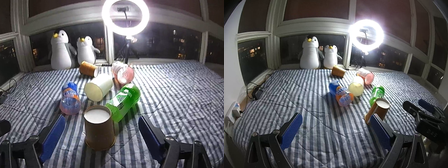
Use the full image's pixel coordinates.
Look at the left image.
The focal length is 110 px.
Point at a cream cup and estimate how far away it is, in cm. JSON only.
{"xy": [98, 88], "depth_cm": 35.9}
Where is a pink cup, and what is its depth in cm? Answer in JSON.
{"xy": [123, 72], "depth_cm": 45.3}
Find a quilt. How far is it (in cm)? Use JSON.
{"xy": [180, 98], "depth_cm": 34.5}
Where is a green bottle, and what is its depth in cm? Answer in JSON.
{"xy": [123, 100], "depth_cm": 28.8}
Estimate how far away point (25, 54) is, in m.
0.768
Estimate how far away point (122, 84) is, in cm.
48.1
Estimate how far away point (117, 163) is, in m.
0.188
